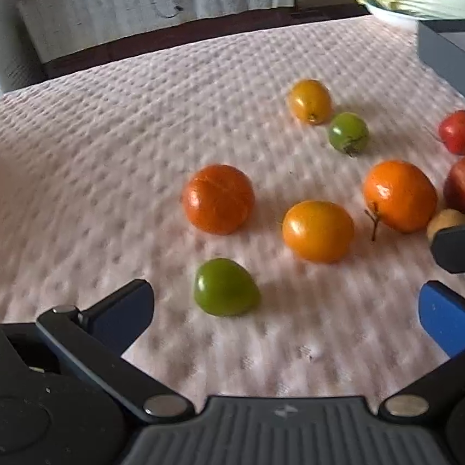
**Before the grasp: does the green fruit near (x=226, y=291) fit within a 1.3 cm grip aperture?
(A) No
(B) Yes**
A

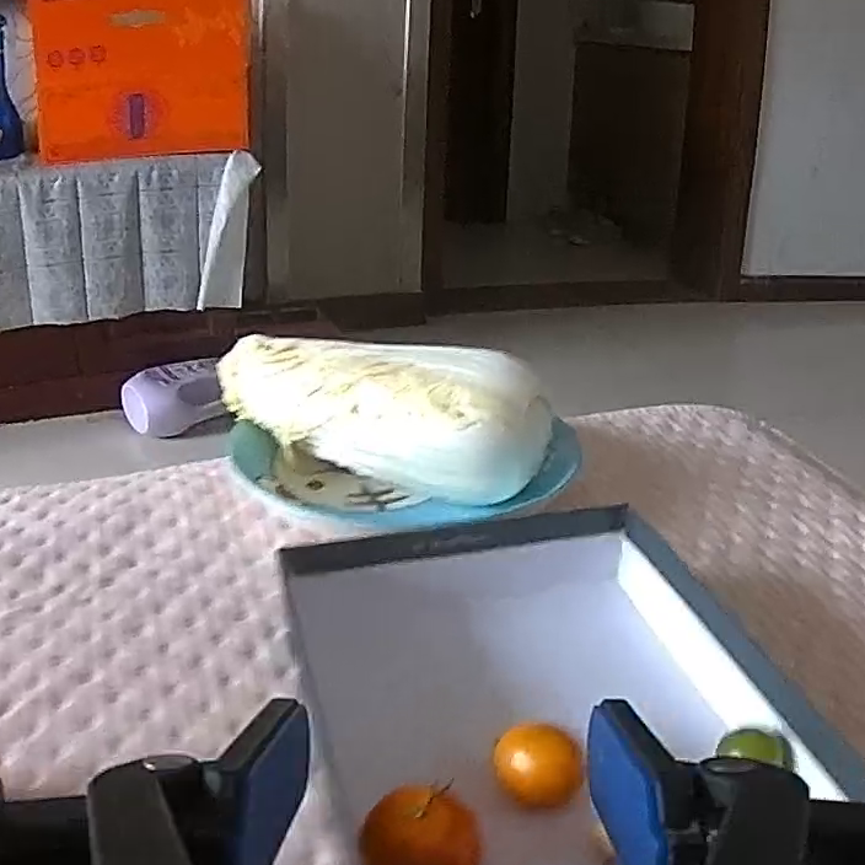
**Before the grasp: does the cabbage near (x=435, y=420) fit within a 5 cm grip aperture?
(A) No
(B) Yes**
A

